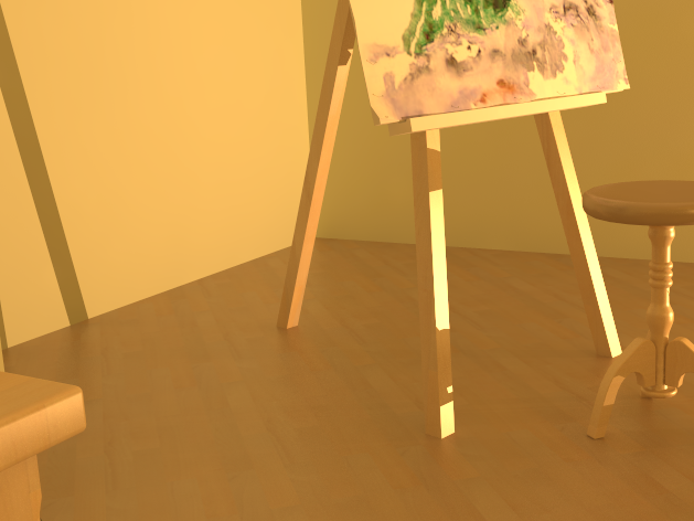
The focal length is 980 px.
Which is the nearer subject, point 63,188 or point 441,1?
point 441,1

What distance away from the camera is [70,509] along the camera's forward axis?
6.61ft

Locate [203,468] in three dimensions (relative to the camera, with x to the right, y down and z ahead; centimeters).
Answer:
(-32, 47, 218)

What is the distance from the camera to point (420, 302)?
2.32 metres

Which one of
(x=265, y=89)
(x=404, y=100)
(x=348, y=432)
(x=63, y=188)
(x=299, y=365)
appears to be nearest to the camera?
(x=404, y=100)

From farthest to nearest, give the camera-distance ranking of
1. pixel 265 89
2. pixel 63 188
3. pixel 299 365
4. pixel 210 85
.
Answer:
1. pixel 265 89
2. pixel 210 85
3. pixel 63 188
4. pixel 299 365

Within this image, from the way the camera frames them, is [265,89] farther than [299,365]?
Yes

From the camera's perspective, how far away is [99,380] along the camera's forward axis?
2808 millimetres

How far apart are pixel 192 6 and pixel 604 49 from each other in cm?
176

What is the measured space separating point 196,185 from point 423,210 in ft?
5.95

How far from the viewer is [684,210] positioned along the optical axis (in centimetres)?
204

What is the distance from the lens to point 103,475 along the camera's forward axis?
7.12 ft

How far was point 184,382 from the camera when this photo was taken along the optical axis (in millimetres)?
2755

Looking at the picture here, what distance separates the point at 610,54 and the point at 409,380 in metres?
1.07

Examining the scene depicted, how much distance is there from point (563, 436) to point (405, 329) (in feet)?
3.15

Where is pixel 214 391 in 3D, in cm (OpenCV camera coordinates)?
(-36, 36, 267)

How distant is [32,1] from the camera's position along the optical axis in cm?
316

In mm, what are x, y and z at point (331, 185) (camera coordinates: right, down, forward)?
(-74, -352, 4619)

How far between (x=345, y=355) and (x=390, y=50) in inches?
42.1

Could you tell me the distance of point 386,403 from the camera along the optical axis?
252 cm

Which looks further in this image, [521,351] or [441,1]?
[521,351]

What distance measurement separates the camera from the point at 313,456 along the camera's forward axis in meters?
2.22

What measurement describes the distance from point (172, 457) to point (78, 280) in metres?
1.34
